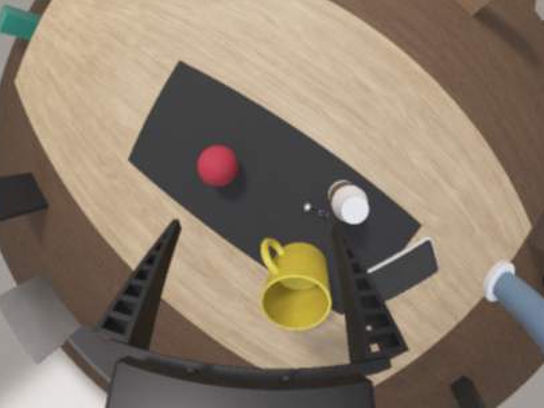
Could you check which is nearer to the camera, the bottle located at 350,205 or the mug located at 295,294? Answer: bottle
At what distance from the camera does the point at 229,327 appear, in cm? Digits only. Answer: 41.1
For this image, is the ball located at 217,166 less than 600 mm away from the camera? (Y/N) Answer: Y
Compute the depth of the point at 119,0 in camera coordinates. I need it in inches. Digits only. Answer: 11.7
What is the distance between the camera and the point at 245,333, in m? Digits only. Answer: 0.408
